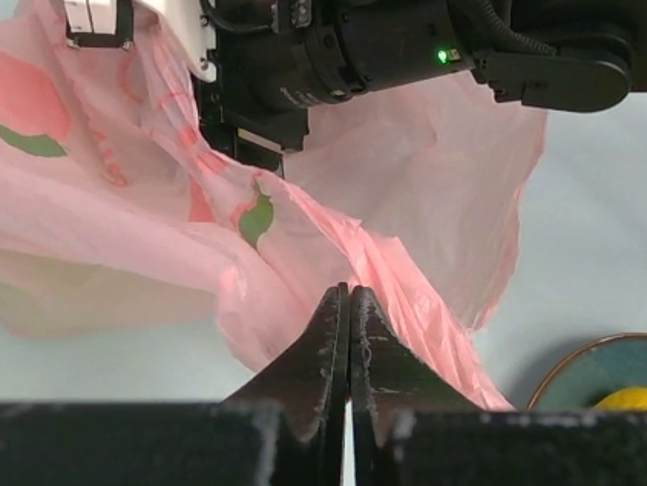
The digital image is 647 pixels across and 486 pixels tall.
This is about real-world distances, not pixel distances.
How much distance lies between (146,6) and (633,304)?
38.4 cm

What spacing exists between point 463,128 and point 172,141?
0.803 feet

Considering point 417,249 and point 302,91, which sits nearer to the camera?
point 302,91

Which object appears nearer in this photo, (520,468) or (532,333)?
(520,468)

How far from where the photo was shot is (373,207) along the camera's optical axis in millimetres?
405

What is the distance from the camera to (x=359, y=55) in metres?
0.244

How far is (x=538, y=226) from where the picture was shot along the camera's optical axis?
431mm

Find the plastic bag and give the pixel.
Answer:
[91, 174]

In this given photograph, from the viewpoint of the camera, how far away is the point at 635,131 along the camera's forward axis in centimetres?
47.1

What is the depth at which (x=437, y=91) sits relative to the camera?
42.2 cm

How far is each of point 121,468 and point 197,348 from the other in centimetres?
35.1

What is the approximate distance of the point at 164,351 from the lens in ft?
1.214

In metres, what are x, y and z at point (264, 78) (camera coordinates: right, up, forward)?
(-0.026, 0.075, 0.267)

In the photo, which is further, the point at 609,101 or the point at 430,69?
the point at 430,69

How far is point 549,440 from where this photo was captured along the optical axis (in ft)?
0.103

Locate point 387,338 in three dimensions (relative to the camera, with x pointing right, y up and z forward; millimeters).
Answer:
(12, -17, 108)

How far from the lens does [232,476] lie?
0.103ft

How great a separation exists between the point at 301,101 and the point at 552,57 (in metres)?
0.120
